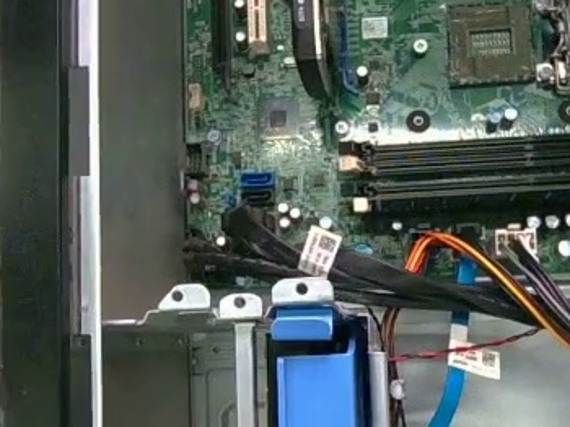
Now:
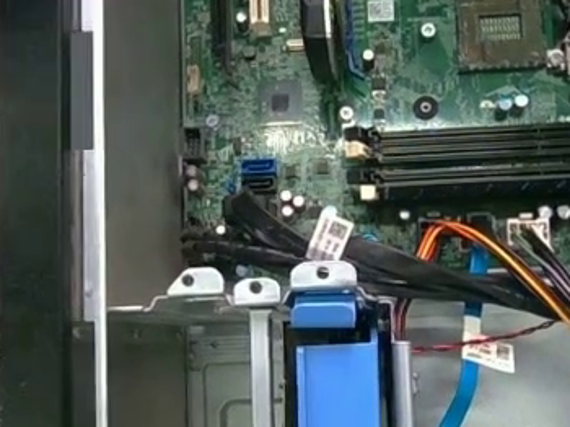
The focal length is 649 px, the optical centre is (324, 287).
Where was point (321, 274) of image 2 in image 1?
[300, 290]
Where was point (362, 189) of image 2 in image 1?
[355, 202]
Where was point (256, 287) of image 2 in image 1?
[240, 302]
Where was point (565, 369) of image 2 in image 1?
[556, 374]
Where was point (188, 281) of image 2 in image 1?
[177, 296]
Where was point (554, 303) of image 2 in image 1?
[537, 312]
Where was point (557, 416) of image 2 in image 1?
[547, 420]
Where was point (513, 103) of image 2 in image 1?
[503, 116]
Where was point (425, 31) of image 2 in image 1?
[418, 47]
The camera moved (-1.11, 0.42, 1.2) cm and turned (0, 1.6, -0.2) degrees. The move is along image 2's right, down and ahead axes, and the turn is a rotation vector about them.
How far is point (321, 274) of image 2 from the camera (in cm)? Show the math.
Same point in image 1: (300, 290)
Lens distortion: small
With the camera's turn undone = (300, 290) rotated by (0, -1.6, 0.2) degrees = (282, 290)
Parallax in x = 282 − 321 = -39 px
Pixels from centre = 282 − 324 = -42 px
Depth = (focal length × move right − pixels from centre × move ahead) / parallax = (649 × (-1.11) − (-42) × 1.2) / (-39) = (-720.39 − (-50.4)) / (-39) = -669.99 / (-39) = 17.2 cm
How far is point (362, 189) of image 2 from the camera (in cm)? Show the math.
Same point in image 1: (355, 202)
Lens distortion: small
With the camera's turn undone = (355, 202) rotated by (0, -1.6, 0.2) degrees = (337, 202)
Parallax in x = 337 − 362 = -25 px
Pixels from centre = 337 − 324 = 13 px
Depth = (focal length × move right − pixels from centre × move ahead) / parallax = (649 × (-1.11) − 13 × 1.2) / (-25) = (-720.39 − 15.6) / (-25) = -735.99 / (-25) = 29.4 cm
